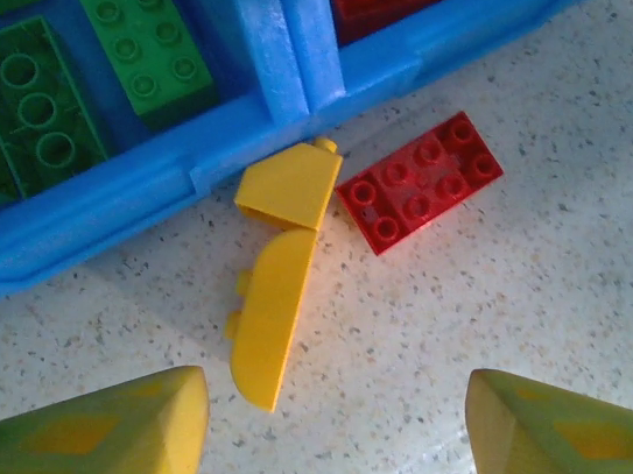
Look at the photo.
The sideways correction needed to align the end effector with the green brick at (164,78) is 2.6 inches to the left.
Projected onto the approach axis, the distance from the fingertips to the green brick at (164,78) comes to 4.2 inches.
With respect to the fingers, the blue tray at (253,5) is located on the left.
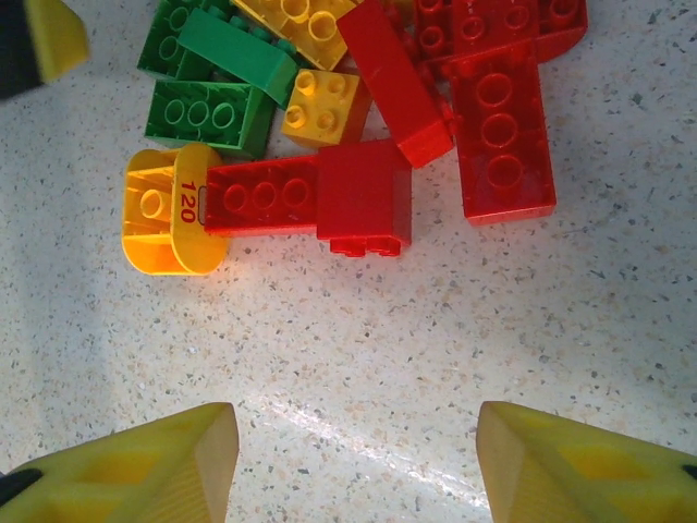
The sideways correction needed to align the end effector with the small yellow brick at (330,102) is 0.4 inches to the left.
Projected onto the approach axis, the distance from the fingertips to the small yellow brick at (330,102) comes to 5.2 inches.
